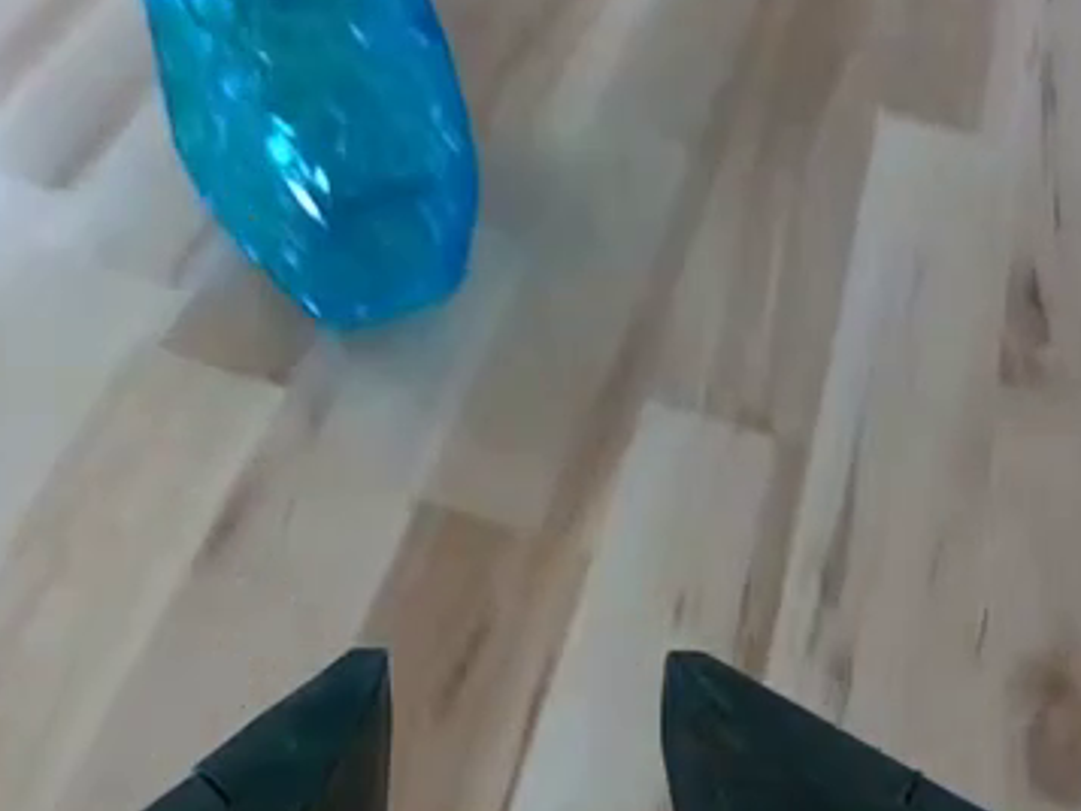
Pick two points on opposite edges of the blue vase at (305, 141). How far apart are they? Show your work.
Physical size ≈ 7.4 cm
Endpoints: (183, 169), (464, 106)
Size in pixels = √((464 − 183)² + (169 − 106)²) = 288 px
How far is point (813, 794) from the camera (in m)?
0.073
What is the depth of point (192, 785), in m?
0.073
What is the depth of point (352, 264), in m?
0.238
